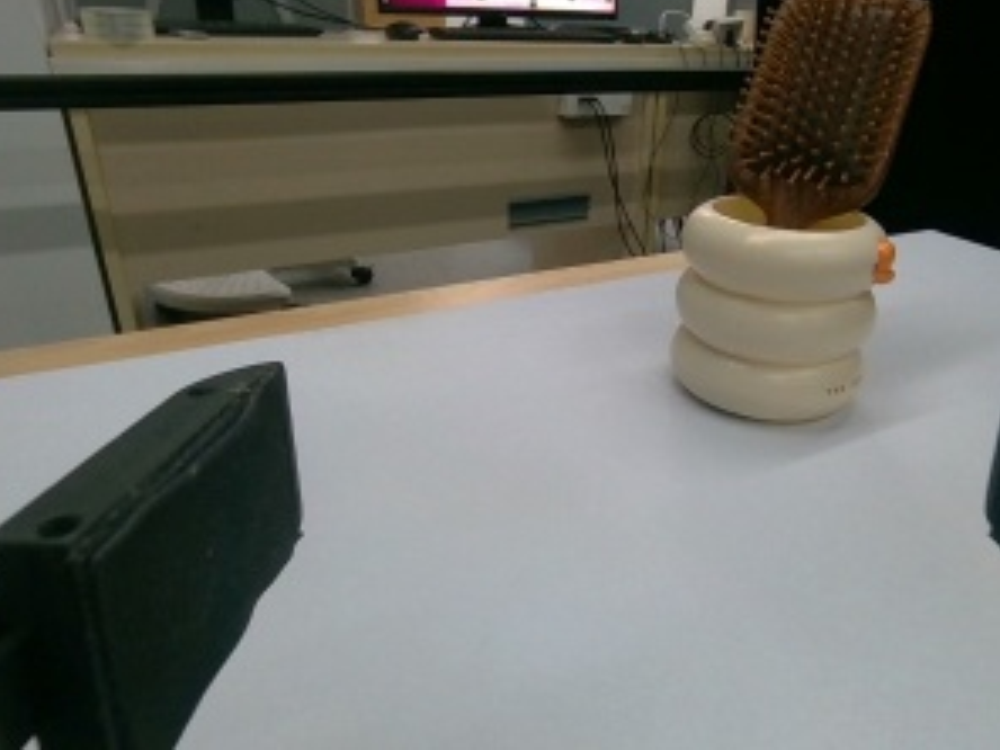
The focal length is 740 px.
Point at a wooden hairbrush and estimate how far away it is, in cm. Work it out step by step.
Pixel: (846, 28)
Edge pixels: (751, 76), (899, 123)
Span in the image = sqrt((899 - 751)^2 + (123 - 76)^2) = 155 px
Physical span: about 8.0 cm
Depth = focal length * physical span / span in the image = 740 * 8.0 / 155 = 38.2 cm
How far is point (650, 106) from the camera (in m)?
1.726
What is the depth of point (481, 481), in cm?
32.4
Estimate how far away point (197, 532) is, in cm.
6.7
